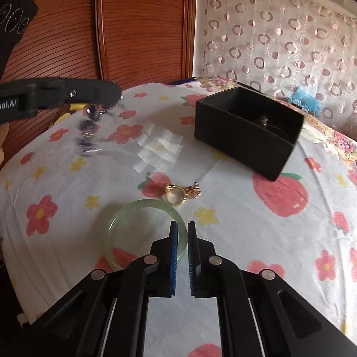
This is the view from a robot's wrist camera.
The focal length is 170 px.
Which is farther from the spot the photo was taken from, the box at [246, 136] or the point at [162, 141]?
point at [162, 141]
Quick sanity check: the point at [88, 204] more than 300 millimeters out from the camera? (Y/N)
N
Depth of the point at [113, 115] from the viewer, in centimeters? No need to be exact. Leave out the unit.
29
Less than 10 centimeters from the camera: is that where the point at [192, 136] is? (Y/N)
N
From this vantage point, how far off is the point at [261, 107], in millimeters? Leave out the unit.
239
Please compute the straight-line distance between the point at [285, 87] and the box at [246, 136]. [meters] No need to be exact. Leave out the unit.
1.96
